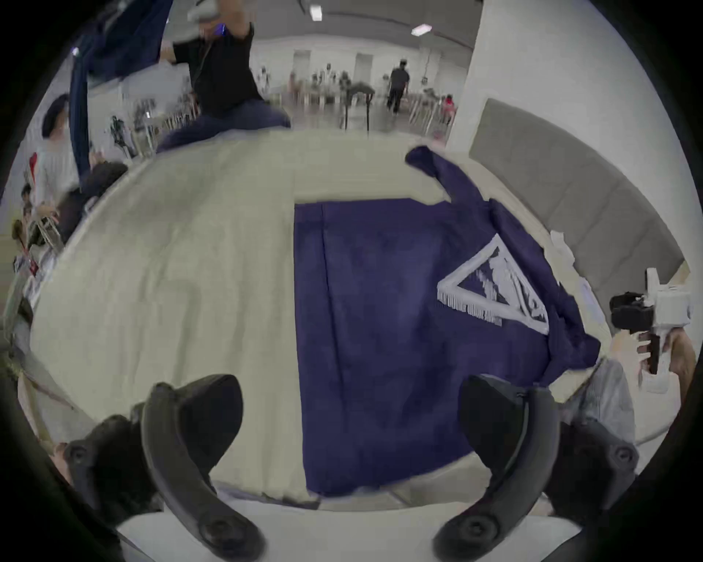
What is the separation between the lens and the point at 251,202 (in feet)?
1.25

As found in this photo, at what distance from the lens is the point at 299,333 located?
0.823 feet

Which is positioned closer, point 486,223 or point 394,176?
point 486,223

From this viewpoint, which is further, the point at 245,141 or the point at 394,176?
the point at 245,141

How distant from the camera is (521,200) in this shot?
2.102ft

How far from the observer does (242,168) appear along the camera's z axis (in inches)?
18.82

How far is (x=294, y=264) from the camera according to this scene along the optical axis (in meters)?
0.30

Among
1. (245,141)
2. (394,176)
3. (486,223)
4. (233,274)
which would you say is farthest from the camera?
(245,141)

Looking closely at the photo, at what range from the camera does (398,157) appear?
2.078ft

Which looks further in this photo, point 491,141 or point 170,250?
point 491,141

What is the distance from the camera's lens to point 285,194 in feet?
1.32

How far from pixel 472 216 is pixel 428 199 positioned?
115 mm

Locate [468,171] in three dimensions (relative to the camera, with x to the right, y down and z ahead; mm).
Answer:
(479, -454, 695)

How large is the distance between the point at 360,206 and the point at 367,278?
17.4cm

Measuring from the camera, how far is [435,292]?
30.3 centimetres

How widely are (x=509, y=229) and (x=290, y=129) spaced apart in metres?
0.99

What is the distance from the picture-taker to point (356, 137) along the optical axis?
749mm

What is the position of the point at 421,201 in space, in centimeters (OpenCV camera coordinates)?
(16.5, -19.1, 45.1)

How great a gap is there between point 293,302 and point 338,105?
7.77 metres

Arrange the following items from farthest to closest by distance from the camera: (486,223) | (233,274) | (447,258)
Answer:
1. (486,223)
2. (447,258)
3. (233,274)

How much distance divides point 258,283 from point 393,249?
8.51 inches

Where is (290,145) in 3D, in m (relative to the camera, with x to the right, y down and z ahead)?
(-0.218, -0.489, 0.620)

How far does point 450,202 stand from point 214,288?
21.16 inches
